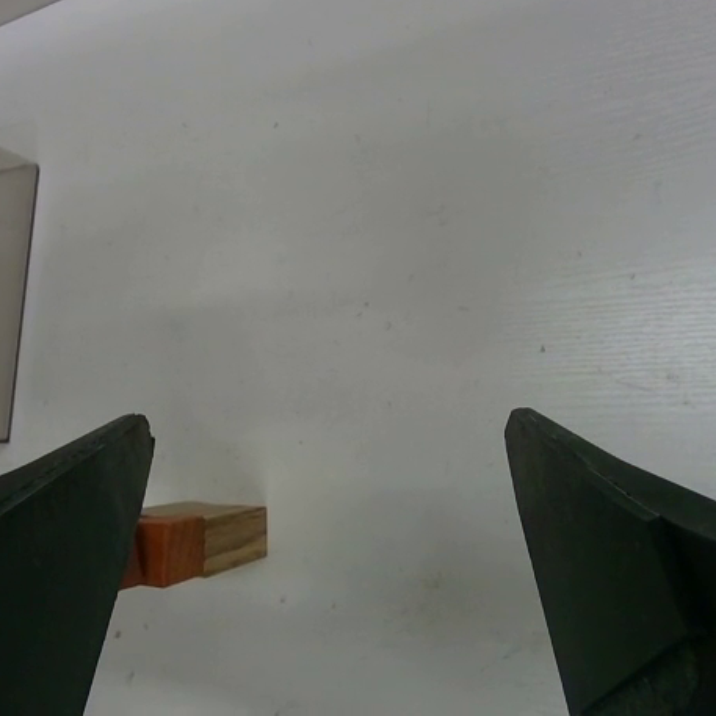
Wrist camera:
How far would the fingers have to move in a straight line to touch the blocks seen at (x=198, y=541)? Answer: I'd put it at 19.1 cm.
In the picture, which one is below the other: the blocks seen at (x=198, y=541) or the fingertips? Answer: In the picture, the blocks seen at (x=198, y=541) is below the fingertips.
